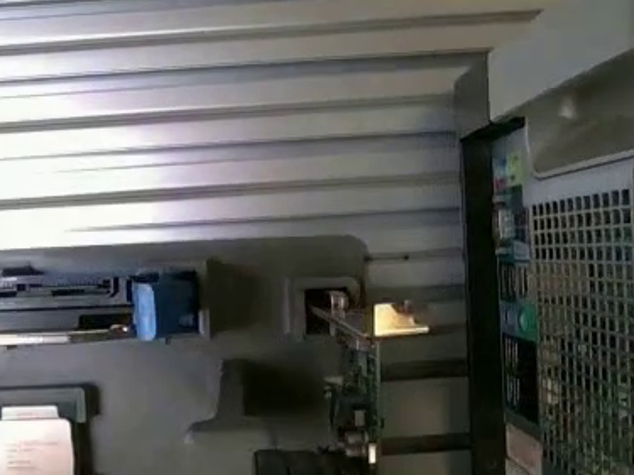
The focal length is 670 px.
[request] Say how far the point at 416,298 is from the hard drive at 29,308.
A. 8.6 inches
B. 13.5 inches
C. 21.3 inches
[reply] A
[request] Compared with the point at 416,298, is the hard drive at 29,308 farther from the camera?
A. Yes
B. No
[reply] B
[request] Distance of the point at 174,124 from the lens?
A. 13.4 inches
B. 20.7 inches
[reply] A
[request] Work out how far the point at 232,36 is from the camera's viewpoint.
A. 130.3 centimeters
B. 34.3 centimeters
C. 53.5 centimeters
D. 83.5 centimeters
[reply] B
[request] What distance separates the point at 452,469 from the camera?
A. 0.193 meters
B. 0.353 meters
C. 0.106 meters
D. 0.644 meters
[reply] B
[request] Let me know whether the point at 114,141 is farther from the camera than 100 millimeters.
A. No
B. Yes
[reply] B
